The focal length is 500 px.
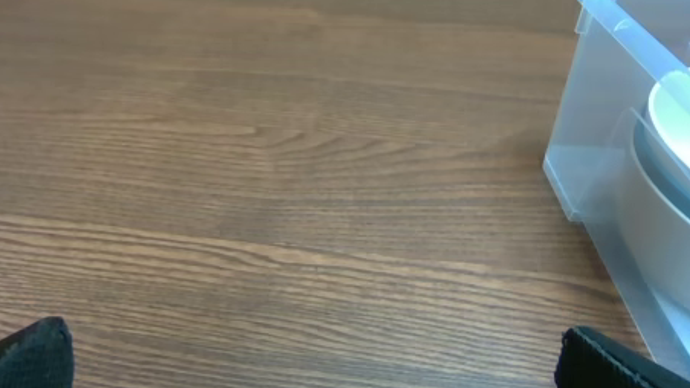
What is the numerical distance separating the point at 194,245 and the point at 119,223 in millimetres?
53

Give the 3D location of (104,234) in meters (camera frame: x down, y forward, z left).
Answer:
(0.026, 0.306, 0.152)

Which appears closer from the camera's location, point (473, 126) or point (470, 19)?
point (473, 126)

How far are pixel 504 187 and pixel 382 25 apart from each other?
281 mm

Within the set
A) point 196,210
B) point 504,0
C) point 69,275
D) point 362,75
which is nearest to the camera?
point 69,275

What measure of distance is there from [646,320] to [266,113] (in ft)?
0.99

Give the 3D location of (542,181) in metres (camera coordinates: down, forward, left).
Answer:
(-0.010, 0.383, -0.149)

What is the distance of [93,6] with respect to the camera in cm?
55.1

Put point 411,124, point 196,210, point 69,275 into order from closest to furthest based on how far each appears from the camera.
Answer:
point 69,275, point 196,210, point 411,124

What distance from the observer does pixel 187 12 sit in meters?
0.56

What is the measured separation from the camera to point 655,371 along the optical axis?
3.04 inches

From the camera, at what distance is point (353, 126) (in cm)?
41.4

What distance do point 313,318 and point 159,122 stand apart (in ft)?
0.72

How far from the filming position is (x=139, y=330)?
26.1 cm

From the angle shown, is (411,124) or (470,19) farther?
(470,19)

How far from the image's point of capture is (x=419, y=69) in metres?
0.50

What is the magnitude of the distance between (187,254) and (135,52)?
0.28m

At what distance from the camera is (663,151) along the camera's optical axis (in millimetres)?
255

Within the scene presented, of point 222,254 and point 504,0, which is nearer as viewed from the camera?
point 222,254

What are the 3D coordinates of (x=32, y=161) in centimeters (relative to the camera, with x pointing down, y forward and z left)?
(-2.4, 35.0, 23.0)

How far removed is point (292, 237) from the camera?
31.9cm

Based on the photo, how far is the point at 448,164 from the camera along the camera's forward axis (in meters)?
0.39

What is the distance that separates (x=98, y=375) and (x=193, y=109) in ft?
0.78
